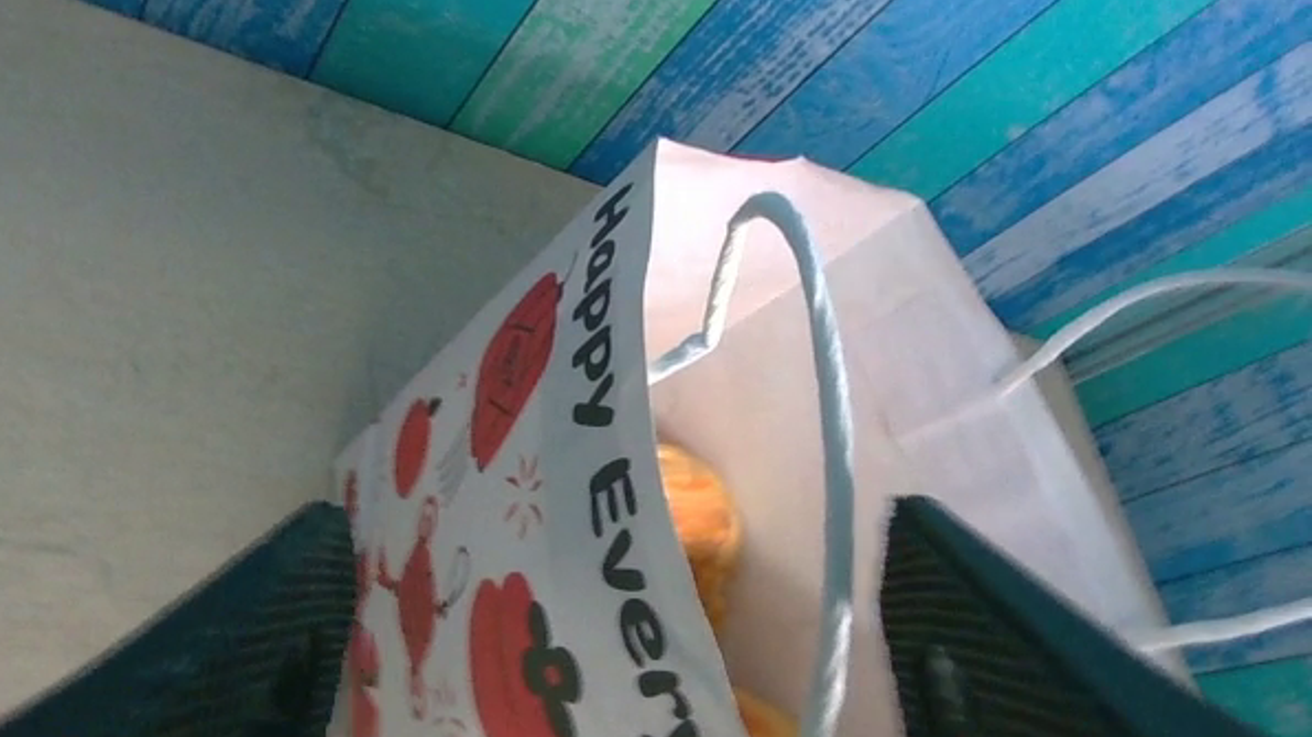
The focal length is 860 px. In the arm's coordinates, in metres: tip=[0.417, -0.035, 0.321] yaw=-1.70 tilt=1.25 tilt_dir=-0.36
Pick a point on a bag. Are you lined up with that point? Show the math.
Bag: pixel (531, 636)
Where the gripper would land if it went straight down: below the picture
Offset right in the picture ≈ 0.052 m
Offset up in the picture ≈ 0.025 m
Picture right, in the arm's axes = (cos(yaw), sin(yaw)) = (cos(-1.70), sin(-1.70)) = (-0.129, -0.992)
Picture up, in the arm's axes = (-sin(yaw), cos(yaw)) = (0.992, -0.129)
Move = offset right * picture right + offset up * picture up = 0.052 * (-0.129, -0.992) + 0.025 * (0.992, -0.129) = (0.018, -0.055) m
Target = tip + move = (0.417, -0.035) + (0.018, -0.055) = (0.435, -0.090) m
Length of the move = sqrt(0.018^2 + (-0.055)^2) = 0.058 m
Lined up (within 0.02 m)? 0.058 >= 0.02, so no
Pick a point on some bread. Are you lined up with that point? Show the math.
Bread: pixel (703, 509)
Where the gripper would land if it went straight down: below the picture
Offset right in the picture ≈ 0.152 m
Offset up in the picture ≈ 0.099 m
Picture right, in the arm's axes = (cos(yaw), sin(yaw)) = (cos(-1.70), sin(-1.70)) = (-0.129, -0.992)
Picture up, in the arm's axes = (-sin(yaw), cos(yaw)) = (0.992, -0.129)
Move = offset right * picture right + offset up * picture up = 0.152 * (-0.129, -0.992) + 0.099 * (0.992, -0.129) = (0.079, -0.164) m
Target = tip + move = (0.417, -0.035) + (0.079, -0.164) = (0.496, -0.199) m
Length of the move = sqrt(0.079^2 + (-0.164)^2) = 0.182 m
Lined up (within 0.02 m)? 0.182 >= 0.02, so no
